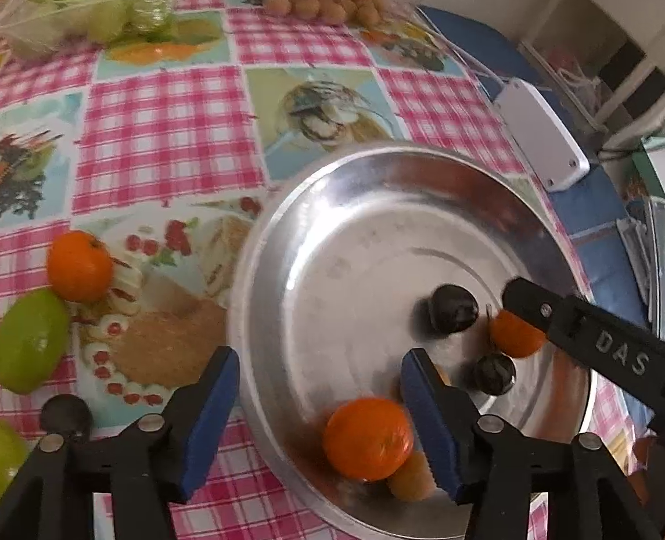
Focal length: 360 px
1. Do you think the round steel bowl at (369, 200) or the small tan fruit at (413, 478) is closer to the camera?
small tan fruit
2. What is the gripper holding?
Nothing clearly visible
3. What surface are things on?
A table with a checkered, food-patterned tablecloth
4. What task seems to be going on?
The robot seems to be sorting or moving fruit into or out of a metal bowl.
